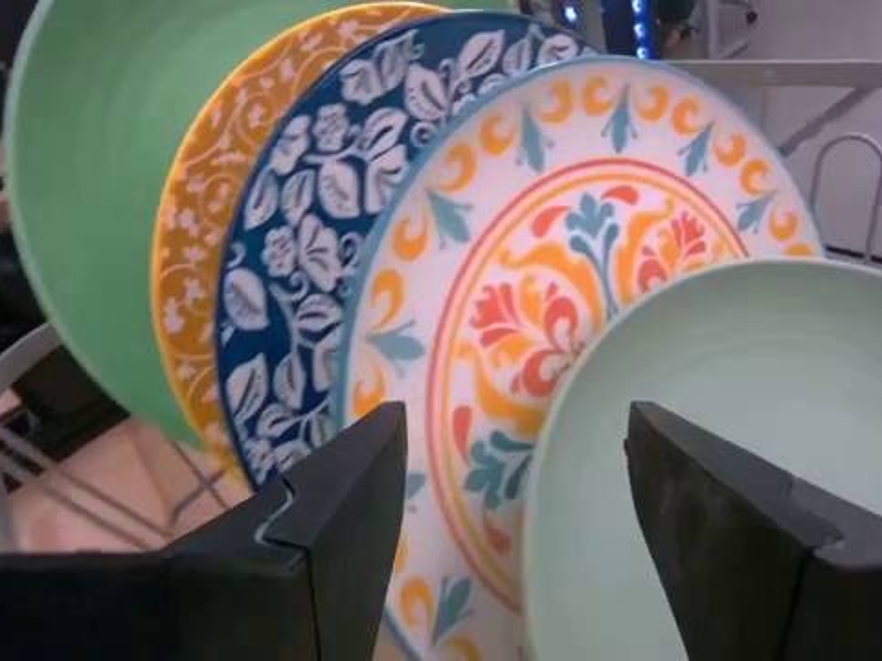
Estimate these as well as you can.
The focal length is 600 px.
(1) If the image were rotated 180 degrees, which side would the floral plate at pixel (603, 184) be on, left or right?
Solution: left
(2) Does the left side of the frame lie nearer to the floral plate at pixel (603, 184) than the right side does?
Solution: no
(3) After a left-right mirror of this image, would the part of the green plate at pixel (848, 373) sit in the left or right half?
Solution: left
